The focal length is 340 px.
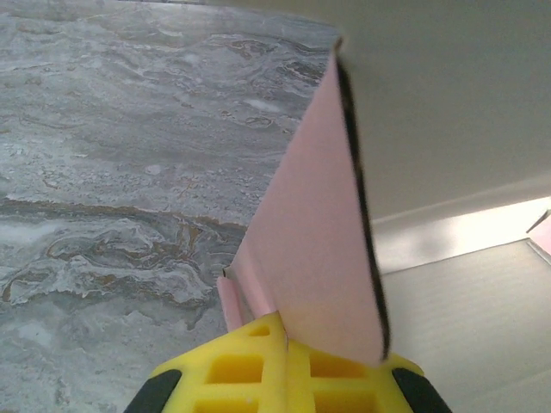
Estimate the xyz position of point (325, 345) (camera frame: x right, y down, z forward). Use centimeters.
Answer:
(0.9, 2.8, 6.9)

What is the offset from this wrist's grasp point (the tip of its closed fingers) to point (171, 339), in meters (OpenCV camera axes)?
(-0.051, 0.025, 0.061)

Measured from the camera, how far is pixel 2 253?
17.6 centimetres

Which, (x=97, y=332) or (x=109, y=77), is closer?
(x=97, y=332)

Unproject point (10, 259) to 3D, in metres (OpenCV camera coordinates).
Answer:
(-0.140, 0.027, 0.174)

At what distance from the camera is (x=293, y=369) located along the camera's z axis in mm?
63

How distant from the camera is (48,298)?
16.1 centimetres

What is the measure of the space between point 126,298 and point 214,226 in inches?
2.37

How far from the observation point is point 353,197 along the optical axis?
51 millimetres

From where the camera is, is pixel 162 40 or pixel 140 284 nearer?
pixel 140 284

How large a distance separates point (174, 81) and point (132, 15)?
0.178m

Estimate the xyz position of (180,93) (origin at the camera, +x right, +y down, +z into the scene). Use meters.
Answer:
(-0.088, -0.101, 0.298)

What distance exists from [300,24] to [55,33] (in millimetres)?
283

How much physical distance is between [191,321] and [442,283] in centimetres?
12.9

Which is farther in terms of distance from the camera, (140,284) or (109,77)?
(109,77)

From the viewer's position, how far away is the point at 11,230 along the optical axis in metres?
0.186

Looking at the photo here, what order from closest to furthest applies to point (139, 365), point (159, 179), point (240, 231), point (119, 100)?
point (139, 365) < point (240, 231) < point (159, 179) < point (119, 100)

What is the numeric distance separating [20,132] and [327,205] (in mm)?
277

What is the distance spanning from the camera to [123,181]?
21.8 cm

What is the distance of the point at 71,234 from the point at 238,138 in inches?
5.13

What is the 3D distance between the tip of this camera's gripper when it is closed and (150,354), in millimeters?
86

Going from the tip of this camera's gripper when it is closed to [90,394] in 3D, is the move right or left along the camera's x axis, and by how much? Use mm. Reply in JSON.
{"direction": "left", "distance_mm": 78}

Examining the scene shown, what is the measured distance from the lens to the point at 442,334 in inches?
6.28

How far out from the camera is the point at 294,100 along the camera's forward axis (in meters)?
0.303

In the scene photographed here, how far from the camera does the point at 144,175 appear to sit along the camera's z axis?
22.4 centimetres

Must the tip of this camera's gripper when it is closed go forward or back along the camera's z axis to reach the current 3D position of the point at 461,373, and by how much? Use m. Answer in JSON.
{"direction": "forward", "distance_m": 0.056}

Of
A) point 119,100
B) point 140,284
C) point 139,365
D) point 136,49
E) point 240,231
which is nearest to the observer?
point 139,365
